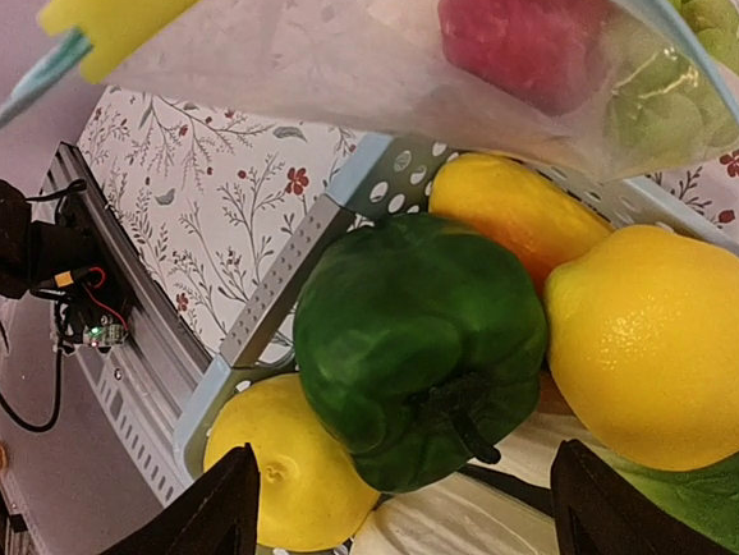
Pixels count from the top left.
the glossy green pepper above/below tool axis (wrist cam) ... Up: 28 mm.
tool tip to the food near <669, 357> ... 68 mm.
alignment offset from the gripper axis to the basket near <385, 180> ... Left: 6 mm; up: 39 mm.
